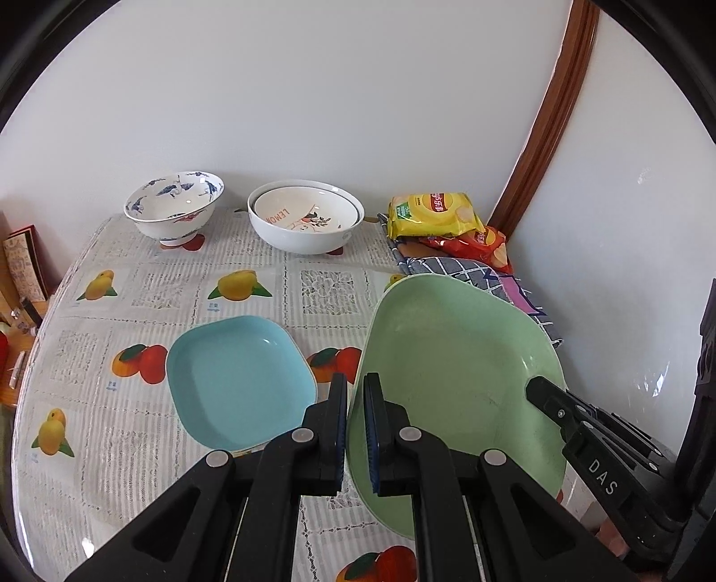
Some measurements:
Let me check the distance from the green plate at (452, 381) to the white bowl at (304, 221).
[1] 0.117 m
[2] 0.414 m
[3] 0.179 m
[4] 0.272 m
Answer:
[2]
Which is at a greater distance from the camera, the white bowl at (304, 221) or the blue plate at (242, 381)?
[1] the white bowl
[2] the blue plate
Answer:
[1]
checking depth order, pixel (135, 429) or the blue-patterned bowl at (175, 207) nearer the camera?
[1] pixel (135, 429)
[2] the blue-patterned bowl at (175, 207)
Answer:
[1]
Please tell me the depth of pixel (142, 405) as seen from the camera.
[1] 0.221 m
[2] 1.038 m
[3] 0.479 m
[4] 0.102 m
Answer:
[1]
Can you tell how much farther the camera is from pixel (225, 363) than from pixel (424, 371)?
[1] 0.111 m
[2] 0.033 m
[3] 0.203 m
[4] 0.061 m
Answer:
[1]
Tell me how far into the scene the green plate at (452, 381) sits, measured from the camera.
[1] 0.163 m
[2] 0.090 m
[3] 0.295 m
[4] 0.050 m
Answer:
[1]
